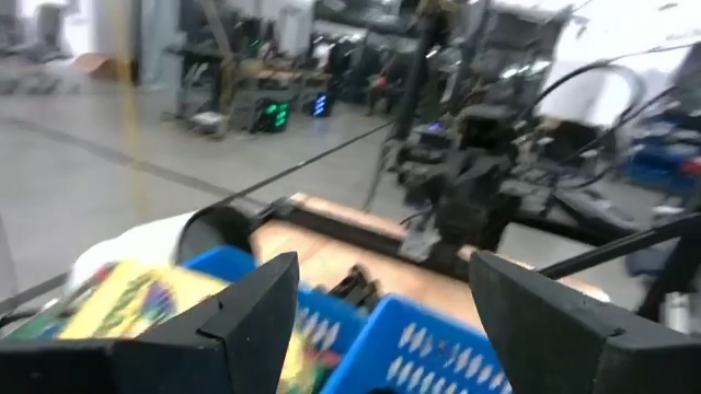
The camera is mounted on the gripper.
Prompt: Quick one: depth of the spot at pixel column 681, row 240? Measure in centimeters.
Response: Somewhere near 55.7 centimeters.

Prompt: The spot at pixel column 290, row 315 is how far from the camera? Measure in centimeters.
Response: Roughly 9.5 centimeters from the viewpoint.

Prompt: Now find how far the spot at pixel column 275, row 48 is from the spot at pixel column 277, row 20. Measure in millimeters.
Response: Approximately 391 millimeters.

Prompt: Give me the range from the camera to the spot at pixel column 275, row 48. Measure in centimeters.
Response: Its depth is about 517.5 centimeters.

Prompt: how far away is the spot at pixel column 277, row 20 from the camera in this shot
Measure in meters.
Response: The camera is 5.089 meters from the spot at pixel column 277, row 20.

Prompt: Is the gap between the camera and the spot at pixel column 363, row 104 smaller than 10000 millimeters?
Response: yep

